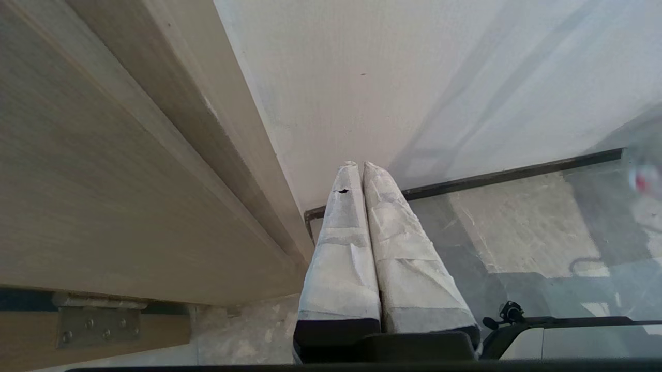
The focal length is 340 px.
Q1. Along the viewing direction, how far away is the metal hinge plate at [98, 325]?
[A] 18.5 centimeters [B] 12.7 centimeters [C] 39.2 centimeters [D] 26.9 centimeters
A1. [C] 39.2 centimeters

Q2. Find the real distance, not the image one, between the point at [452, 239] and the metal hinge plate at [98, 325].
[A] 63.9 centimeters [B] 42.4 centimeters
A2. [A] 63.9 centimeters

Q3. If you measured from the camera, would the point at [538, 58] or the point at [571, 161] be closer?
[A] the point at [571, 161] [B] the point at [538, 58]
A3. [B] the point at [538, 58]

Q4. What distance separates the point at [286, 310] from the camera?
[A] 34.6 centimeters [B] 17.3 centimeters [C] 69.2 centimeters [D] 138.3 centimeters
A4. [C] 69.2 centimeters

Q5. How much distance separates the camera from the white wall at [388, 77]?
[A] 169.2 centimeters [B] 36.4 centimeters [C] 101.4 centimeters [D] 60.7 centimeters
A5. [B] 36.4 centimeters

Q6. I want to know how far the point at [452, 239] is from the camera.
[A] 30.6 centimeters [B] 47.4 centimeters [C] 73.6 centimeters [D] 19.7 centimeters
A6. [C] 73.6 centimeters

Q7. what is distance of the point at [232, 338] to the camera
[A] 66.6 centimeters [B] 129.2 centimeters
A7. [A] 66.6 centimeters

